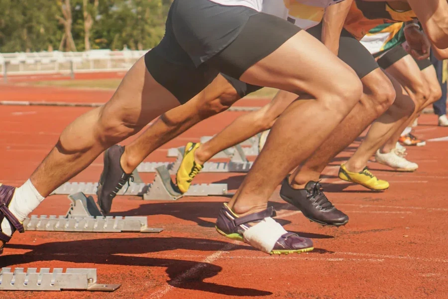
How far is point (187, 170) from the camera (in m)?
5.586
